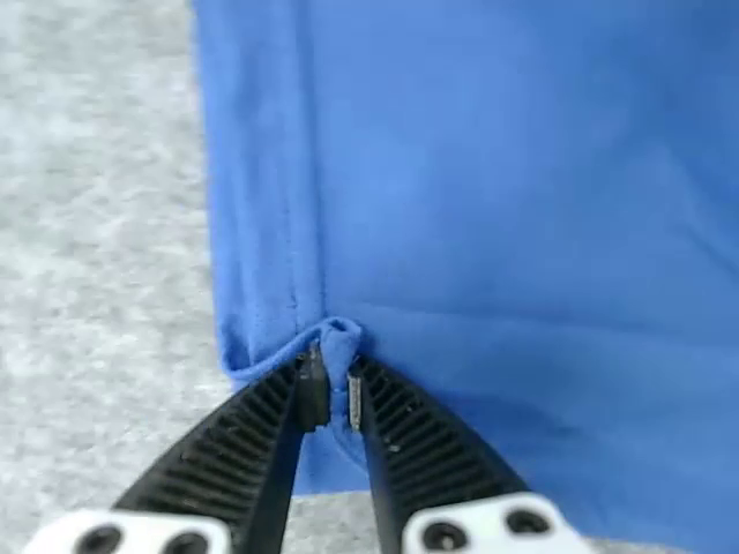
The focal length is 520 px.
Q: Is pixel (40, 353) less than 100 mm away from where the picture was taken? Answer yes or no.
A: no
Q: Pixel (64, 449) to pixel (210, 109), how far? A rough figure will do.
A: 104 mm
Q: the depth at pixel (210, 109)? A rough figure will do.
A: 116 mm.
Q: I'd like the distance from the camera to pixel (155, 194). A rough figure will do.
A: It's 127 mm away.
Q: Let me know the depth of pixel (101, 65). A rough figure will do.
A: Somewhere near 119 mm.
